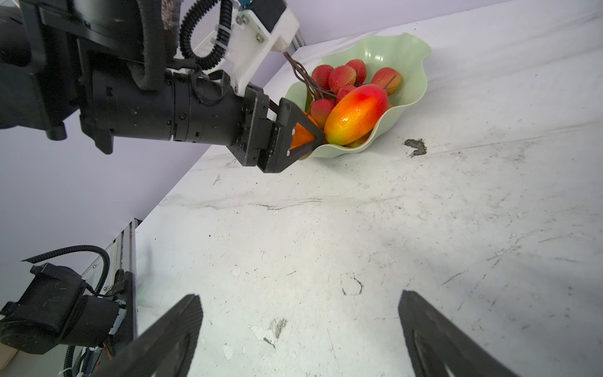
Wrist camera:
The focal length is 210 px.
On the horizontal axis of the image, the mango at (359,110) is positioned relative to the gripper on the right.
Direction to move the gripper sideways, away from the fruit bowl at (400,52): left.
Vertical direction in the photo, the mango to the fruit bowl at (400,52): up.
